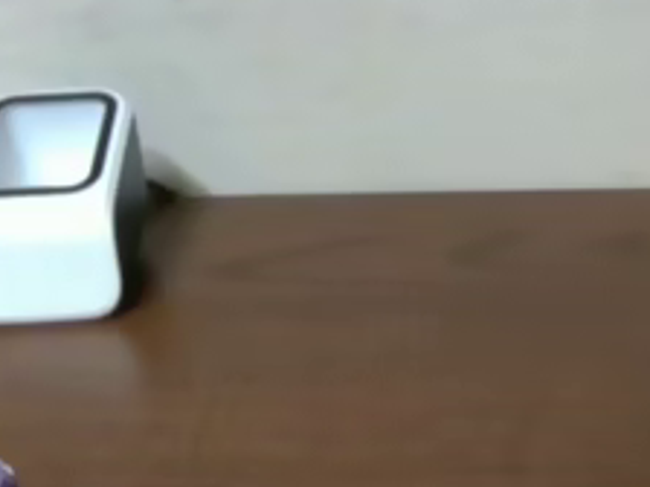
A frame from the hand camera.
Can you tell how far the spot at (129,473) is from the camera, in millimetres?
381 mm
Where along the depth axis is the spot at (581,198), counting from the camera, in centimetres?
58.5 cm
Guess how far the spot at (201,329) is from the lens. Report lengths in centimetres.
47.9 cm
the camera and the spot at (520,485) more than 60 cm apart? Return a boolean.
false
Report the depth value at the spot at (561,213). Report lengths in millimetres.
570 mm
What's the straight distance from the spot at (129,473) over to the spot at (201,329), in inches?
4.4 in
